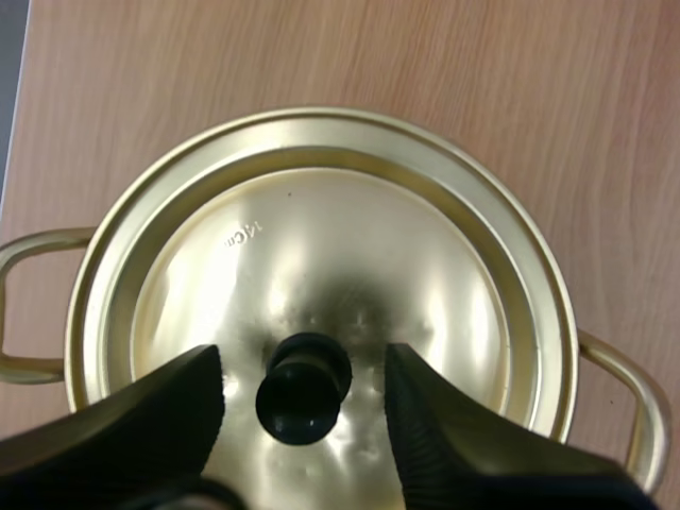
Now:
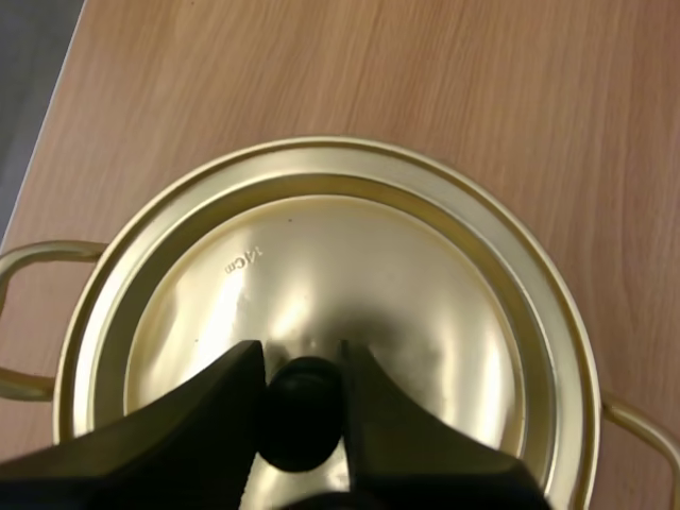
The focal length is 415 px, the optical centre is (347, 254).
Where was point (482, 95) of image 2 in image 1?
[499, 22]
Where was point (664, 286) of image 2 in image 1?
[668, 223]
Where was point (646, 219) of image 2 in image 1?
[659, 156]
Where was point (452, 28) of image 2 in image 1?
out of view
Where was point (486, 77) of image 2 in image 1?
[504, 0]
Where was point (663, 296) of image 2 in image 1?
[666, 234]
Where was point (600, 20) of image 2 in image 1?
out of view
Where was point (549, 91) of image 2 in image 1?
[572, 17]
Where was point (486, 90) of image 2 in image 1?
[503, 17]
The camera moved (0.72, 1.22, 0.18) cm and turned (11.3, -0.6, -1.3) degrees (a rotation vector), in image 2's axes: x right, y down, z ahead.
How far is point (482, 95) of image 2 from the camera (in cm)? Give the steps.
In image 1: (499, 22)
Lens distortion: small
With the camera's turn undone = (499, 22) rotated by (-11.3, 0.6, 1.3) degrees = (495, 122)
Disparity in y = 122 - 95 = 27 px
Pixels from centre = 122 - 254 = -132 px
Depth = (focal length * move down - pixels from centre * move ahead) / disparity = (415 * 1.22 - (-132) * 0.18) / 27 = (506.3 - (-23.76)) / 27 = 530.06 / 27 = 19.6 cm
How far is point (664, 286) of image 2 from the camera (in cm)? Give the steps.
In image 1: (668, 223)
Lens distortion: small
With the camera's turn undone = (668, 223) rotated by (-11.3, 0.6, 1.3) degrees = (677, 313)
Disparity in y = 313 - 286 = 27 px
Pixels from centre = 313 - 254 = 59 px
Depth = (focal length * move down - pixels from centre * move ahead) / disparity = (415 * 1.22 - 59 * 0.18) / 27 = (506.3 - 10.62) / 27 = 495.68 / 27 = 18.4 cm
